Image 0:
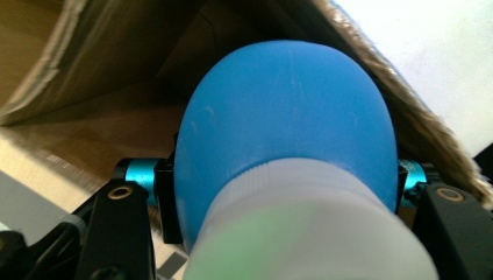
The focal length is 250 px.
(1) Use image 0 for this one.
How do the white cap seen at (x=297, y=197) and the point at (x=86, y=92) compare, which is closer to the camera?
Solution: The white cap seen at (x=297, y=197).
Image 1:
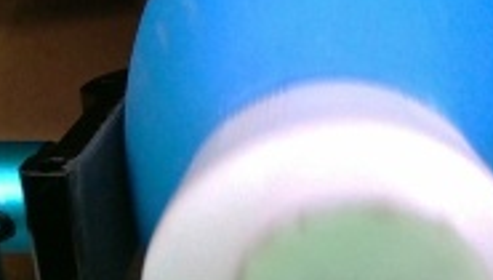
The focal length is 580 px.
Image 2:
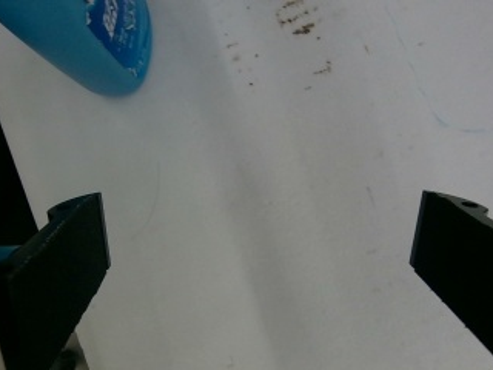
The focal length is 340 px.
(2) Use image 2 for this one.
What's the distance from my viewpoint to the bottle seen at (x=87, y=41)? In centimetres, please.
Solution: Roughly 16.1 centimetres.
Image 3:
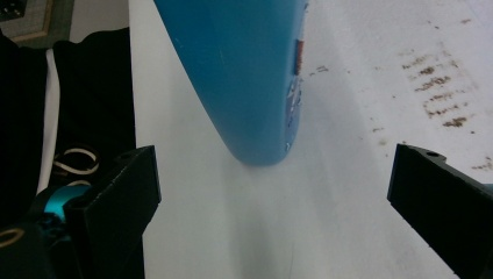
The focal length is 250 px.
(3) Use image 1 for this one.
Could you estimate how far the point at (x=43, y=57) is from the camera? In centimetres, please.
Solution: Roughly 15.2 centimetres.
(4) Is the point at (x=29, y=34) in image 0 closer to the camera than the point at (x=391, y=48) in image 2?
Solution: Yes.
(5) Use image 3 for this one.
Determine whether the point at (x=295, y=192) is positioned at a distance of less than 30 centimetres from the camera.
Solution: Yes.
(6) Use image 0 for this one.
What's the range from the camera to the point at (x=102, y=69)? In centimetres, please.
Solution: Roughly 11.3 centimetres.
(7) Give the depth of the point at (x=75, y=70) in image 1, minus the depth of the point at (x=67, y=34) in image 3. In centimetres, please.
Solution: -100.3 centimetres.
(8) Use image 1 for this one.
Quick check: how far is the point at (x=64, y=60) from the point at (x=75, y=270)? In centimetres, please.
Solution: Roughly 9.4 centimetres.
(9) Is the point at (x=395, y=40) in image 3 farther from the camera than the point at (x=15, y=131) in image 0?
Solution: Yes.
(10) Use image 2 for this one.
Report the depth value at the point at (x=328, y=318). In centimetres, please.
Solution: Roughly 23.8 centimetres.
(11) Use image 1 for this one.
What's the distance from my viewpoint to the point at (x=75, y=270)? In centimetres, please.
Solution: Roughly 7.7 centimetres.
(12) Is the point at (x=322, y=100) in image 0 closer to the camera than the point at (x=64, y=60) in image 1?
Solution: Yes.
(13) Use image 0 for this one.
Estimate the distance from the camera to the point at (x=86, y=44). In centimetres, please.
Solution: Roughly 8.8 centimetres.
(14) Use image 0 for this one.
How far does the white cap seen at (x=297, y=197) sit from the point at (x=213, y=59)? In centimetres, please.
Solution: Roughly 19.1 centimetres.
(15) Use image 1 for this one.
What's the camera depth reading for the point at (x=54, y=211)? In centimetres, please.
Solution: Roughly 7.5 centimetres.
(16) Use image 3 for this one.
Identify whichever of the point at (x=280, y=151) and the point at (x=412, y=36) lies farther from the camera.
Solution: The point at (x=412, y=36).
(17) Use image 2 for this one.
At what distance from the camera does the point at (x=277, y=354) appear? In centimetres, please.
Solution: Roughly 23.6 centimetres.
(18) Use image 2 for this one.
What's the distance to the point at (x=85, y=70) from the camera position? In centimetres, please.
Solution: Roughly 18.2 centimetres.
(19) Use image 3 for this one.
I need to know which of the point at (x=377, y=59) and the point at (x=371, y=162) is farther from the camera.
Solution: The point at (x=377, y=59).
